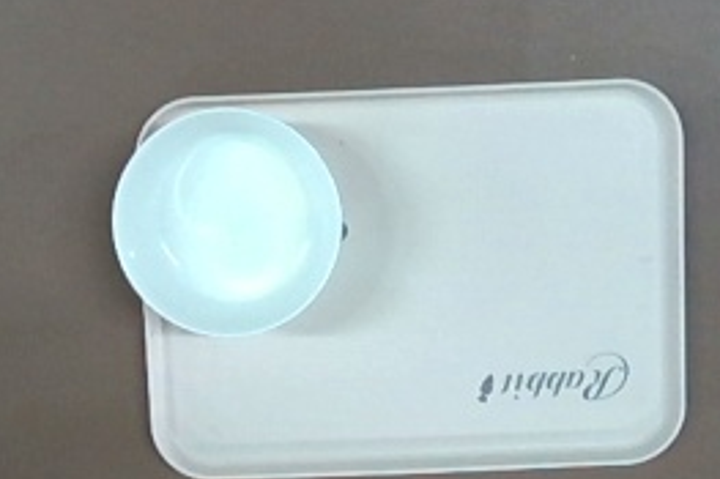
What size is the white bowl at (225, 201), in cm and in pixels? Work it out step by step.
Real size ≈ 11.9 cm
Edges: (113, 223), (340, 223)
Apparent size = 340 − 113 = 227 px
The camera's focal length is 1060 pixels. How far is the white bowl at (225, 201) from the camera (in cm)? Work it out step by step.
Distance = focal length × real size ÷ apparent size = 1060 × 11.9 ÷ 227 = 55.6 cm
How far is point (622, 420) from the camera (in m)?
0.61
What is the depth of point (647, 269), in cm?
60.0
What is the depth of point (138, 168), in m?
0.55
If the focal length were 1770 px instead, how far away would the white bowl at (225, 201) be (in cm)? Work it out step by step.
Distance = focal length × real size ÷ apparent size = 1770 × 11.9 ÷ 227 = 92.8 cm
